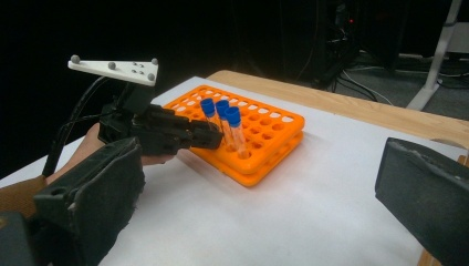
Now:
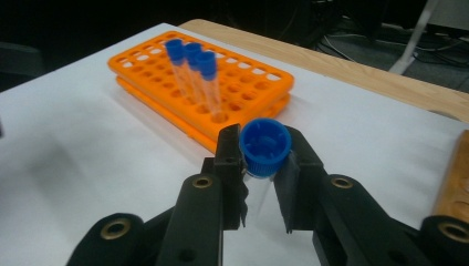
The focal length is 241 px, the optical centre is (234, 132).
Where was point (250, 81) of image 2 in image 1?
[268, 123]
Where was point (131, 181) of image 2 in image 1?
[175, 208]
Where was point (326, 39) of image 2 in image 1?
[345, 73]
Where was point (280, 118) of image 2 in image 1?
[296, 152]
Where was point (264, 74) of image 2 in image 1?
[280, 117]
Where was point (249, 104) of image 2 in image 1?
[268, 142]
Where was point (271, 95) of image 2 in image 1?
[286, 134]
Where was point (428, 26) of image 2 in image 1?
[448, 53]
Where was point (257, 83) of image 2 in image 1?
[274, 125]
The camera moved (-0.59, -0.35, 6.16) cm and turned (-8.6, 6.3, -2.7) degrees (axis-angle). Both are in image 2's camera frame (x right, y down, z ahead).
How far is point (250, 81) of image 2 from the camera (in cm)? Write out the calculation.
Match in image 1: (268, 123)
Lens distortion: small
With the camera's turn undone = (268, 123) rotated by (8.6, -6.3, 2.7) degrees = (243, 88)
Shift in x = 243 - 250 = -7 px, too small to triangulate
Estimated depth ≈ 28.4 cm
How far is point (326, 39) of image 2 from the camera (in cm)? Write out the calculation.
Match in image 1: (345, 73)
Lens distortion: small
With the camera's turn undone = (345, 73) rotated by (8.6, -6.3, 2.7) degrees = (322, 41)
Shift in x = 322 - 326 = -4 px, too small to triangulate
Estimated depth ≈ 178.6 cm
